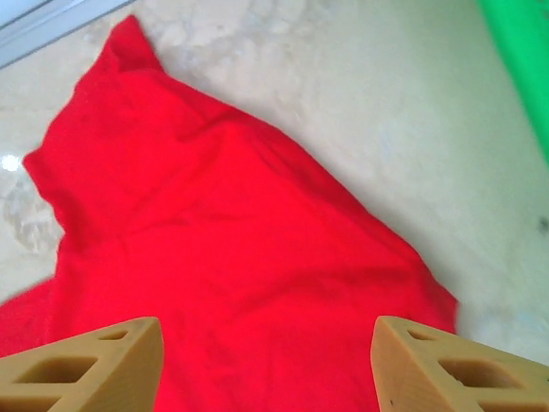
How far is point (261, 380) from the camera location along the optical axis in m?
0.258

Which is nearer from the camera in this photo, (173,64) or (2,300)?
(173,64)

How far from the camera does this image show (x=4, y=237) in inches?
14.26

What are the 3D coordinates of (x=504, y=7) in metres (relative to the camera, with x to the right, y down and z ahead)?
(0.083, -0.072, 0.135)

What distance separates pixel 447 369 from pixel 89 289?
0.302 metres

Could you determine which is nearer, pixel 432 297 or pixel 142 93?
pixel 432 297

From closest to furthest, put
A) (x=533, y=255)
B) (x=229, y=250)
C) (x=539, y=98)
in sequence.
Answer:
(x=539, y=98) < (x=533, y=255) < (x=229, y=250)

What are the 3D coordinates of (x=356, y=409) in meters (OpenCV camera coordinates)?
(0.052, 0.128, 0.236)

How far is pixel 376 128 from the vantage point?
0.247 meters

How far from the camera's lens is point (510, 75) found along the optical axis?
139 millimetres

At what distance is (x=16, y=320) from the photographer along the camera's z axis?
0.346 meters

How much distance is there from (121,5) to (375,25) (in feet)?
0.737

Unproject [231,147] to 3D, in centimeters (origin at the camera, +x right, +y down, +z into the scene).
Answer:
(-3.1, -4.2, 26.7)

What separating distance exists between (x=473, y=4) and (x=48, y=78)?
360 mm

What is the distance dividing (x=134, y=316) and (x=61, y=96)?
215 mm

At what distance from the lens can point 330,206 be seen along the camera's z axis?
0.243m

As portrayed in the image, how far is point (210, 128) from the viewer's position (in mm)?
274

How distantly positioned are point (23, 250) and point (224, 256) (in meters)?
0.224

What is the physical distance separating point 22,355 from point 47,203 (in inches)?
12.62

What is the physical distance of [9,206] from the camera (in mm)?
360

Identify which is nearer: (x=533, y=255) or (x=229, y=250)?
(x=533, y=255)

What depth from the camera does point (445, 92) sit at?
234 mm

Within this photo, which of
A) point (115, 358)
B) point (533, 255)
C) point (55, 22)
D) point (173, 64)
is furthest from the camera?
point (55, 22)
